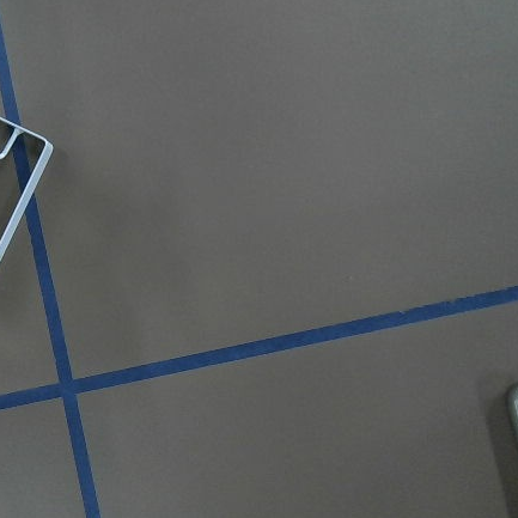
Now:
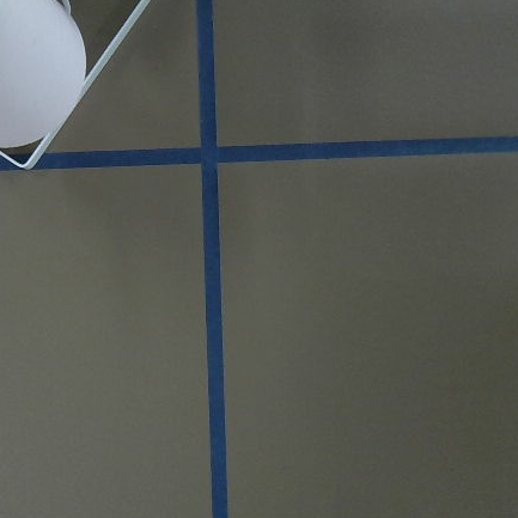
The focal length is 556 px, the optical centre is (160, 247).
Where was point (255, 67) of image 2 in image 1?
[94, 306]
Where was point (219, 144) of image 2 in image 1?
[74, 377]
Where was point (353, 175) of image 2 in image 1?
[196, 384]
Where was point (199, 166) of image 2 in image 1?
[61, 400]
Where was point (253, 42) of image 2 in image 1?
[88, 285]
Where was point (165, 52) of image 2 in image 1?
[17, 307]
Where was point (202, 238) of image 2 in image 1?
[74, 463]
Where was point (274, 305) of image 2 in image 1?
[148, 515]
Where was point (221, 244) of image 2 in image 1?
[91, 466]
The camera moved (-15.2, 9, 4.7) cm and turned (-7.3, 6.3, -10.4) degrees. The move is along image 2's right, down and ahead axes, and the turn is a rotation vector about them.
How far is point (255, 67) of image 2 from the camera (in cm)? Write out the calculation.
Same point in image 1: (94, 306)
Lens distortion: small
Corrected for the turn = (94, 306) rotated by (7.3, -6.3, 10.4) degrees = (28, 217)
Parallax in x = 28 - 255 = -227 px
Pixels from centre = 28 - 160 = -132 px
Depth = (focal length · move right - pixels from centre · move ahead) / parallax = (556 · (-15.2) - (-132) · 4.7) / (-227) = (-8451.2 - (-620.4)) / (-227) = -7830.8 / (-227) = 34.5 cm
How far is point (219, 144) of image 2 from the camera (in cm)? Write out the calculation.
Same point in image 1: (74, 377)
Lens distortion: small
Corrected for the turn = (74, 377) rotated by (7.3, -6.3, 10.4) degrees = (-3, 284)
Parallax in x = -3 - 219 = -222 px
Pixels from centre = -3 - 160 = -163 px
Depth = (focal length · move right - pixels from centre · move ahead) / parallax = (556 · (-15.2) - (-163) · 4.7) / (-222) = (-8451.2 - (-766.1)) / (-222) = -7685.1 / (-222) = 34.6 cm
